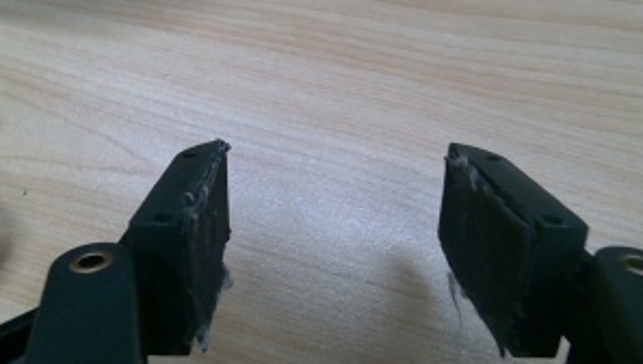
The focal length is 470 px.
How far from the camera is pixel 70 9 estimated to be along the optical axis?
15.2cm

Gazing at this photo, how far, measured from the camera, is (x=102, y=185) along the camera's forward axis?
12.3cm

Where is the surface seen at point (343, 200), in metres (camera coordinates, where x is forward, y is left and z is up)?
(0.125, -0.006, -0.005)

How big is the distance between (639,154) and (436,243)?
0.068 meters

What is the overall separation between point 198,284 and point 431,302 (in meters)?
0.062

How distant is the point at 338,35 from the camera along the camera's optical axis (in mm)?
153

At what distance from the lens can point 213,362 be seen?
4.13 inches

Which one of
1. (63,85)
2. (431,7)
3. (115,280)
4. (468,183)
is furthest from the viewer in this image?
(431,7)

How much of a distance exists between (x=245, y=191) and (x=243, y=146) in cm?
1.4

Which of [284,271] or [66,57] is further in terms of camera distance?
[66,57]

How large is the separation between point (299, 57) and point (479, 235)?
8.7 cm

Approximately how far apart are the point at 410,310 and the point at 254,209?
0.150ft

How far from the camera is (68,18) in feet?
0.494

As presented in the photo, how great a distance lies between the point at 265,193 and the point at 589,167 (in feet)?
0.299

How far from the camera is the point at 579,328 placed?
0.231 feet

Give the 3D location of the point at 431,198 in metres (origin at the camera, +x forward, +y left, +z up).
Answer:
(0.128, -0.029, -0.004)

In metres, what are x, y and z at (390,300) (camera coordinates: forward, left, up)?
(0.114, -0.016, -0.028)

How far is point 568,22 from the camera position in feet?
0.531

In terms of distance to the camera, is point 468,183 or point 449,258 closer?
point 468,183

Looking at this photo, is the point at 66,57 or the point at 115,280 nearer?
the point at 115,280

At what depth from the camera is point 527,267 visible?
0.071m

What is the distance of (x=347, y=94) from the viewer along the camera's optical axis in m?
0.142

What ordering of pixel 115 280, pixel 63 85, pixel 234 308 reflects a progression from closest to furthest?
pixel 115 280
pixel 234 308
pixel 63 85
